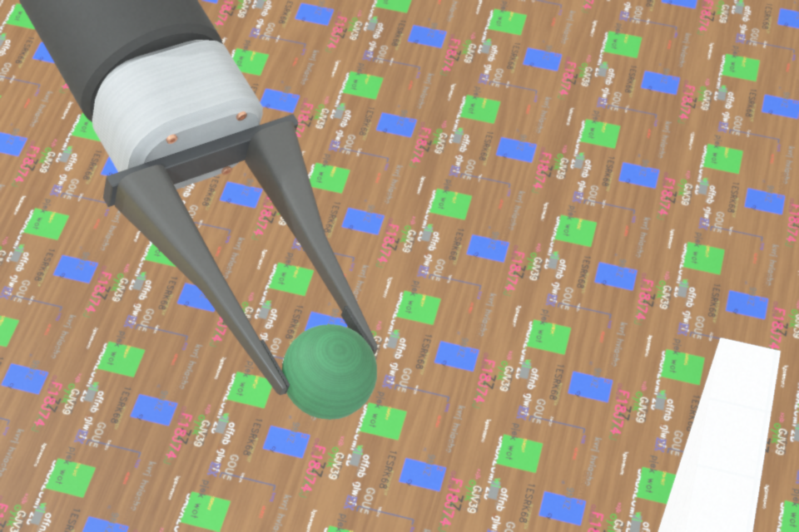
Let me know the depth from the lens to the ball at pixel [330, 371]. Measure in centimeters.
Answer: ~63 cm
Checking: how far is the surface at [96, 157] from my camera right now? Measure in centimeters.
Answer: ~199 cm
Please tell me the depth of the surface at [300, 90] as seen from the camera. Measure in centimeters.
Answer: ~205 cm
